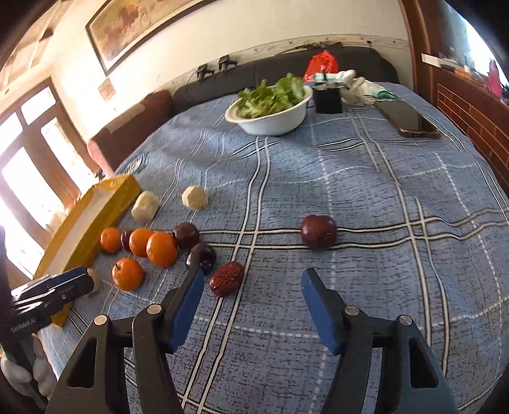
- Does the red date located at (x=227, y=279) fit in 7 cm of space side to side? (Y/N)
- Y.
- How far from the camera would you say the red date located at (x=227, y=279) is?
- 14.2 cm.
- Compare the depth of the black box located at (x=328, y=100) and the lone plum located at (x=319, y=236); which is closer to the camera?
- The lone plum.
